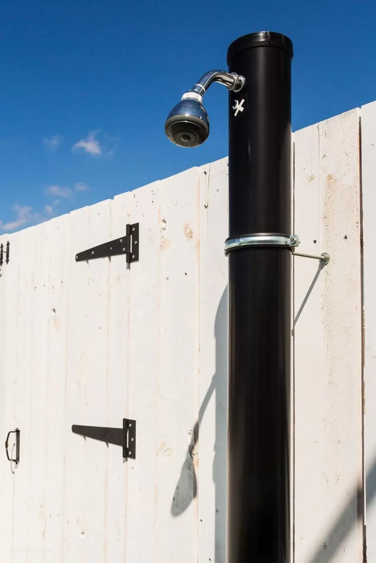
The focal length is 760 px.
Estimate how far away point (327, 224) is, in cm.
202.0
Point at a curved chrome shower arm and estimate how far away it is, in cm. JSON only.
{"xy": [216, 78], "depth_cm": 174.9}
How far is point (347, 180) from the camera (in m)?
1.976
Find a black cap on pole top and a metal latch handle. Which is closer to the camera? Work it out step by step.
Black cap on pole top: at (259, 40), depth ~ 175.0 cm
Metal latch handle: at (17, 445), depth ~ 344.4 cm
Depths: 175.0 < 344.4
Closer: black cap on pole top
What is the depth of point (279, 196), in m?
1.734
